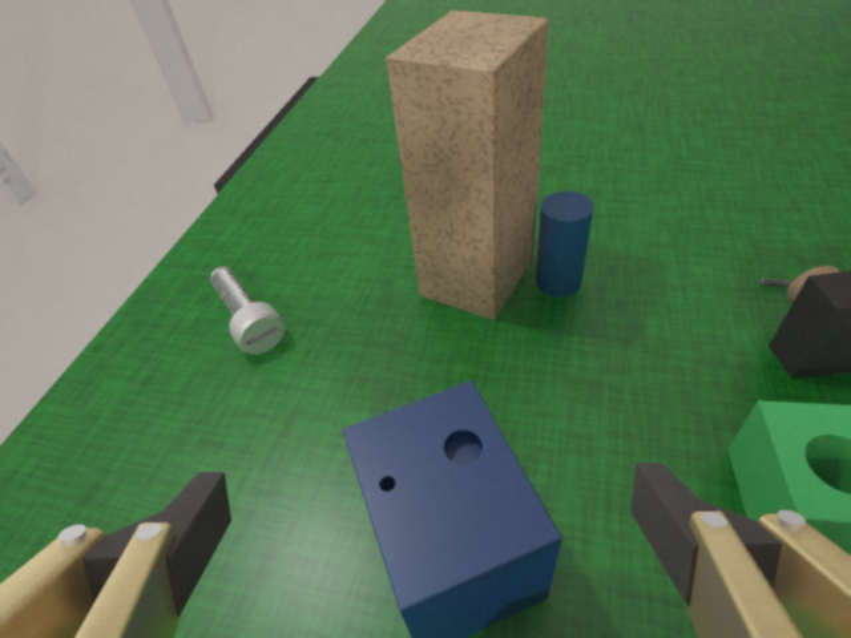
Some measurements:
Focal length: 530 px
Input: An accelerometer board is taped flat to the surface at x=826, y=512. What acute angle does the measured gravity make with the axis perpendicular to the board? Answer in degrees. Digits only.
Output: 1
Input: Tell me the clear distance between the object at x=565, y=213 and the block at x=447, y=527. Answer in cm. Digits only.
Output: 12.7
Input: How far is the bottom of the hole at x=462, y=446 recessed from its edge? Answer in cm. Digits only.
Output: 0.7
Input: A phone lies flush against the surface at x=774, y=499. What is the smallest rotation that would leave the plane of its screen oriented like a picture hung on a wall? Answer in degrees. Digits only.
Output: 0
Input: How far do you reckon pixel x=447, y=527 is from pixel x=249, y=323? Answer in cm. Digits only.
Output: 18.7
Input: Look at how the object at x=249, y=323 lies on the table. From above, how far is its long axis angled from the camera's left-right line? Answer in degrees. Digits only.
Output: 54
